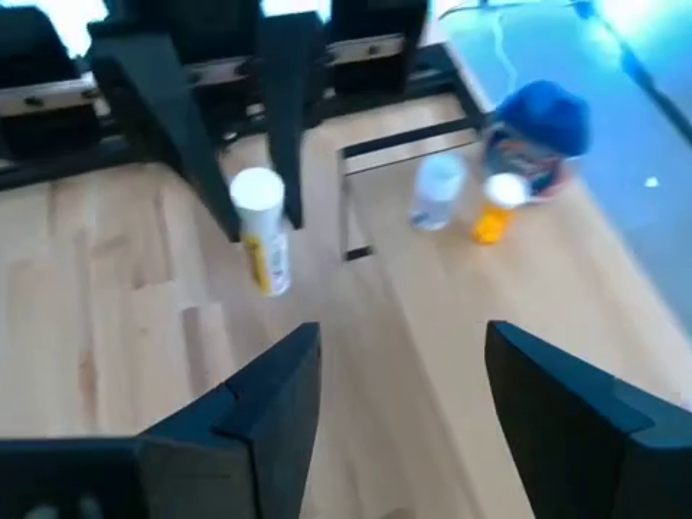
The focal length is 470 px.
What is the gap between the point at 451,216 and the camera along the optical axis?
38.5 centimetres

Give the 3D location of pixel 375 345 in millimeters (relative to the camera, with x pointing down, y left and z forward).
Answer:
(90, -32, 489)

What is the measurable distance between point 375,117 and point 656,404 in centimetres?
61.3

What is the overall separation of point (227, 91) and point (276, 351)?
15.6 centimetres

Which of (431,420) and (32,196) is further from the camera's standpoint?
(32,196)

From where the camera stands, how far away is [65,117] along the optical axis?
208mm

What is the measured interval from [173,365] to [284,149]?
35.8 centimetres

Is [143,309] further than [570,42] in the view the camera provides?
No

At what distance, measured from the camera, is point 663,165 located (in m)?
1.675

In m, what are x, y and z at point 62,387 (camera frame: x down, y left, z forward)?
(0.126, 0.279, 0.470)

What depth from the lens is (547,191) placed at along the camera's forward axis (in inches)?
14.45

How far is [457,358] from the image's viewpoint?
32.9 centimetres

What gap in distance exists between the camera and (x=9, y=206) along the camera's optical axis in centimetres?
57.2

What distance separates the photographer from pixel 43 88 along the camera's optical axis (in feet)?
0.629

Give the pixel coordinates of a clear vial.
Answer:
[437, 195]

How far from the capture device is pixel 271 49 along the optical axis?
18.6 cm

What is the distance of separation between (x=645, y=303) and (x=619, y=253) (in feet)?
0.149

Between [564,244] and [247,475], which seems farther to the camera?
[564,244]
